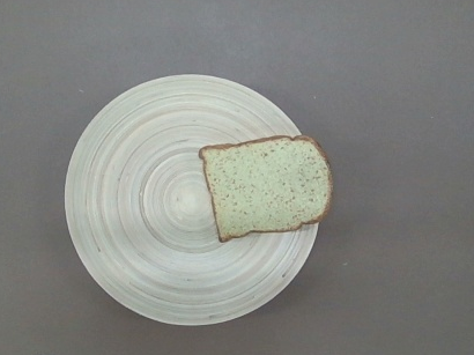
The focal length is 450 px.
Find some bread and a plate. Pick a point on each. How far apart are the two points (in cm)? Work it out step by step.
Bread: pixel (267, 185), depth ≈ 51.0 cm
Plate: pixel (147, 205), depth ≈ 55.1 cm
Difference across the image ≈ 14.5 cm
Depth difference = 55.1 - 51.0 = 4.1 cm
Straight-line distance = √(difference across the image² + depth difference²) = √(14.5² + 4.1²) = 15.1 cm
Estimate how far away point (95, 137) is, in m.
0.51
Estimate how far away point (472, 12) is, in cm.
52.1
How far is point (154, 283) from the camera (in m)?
0.55
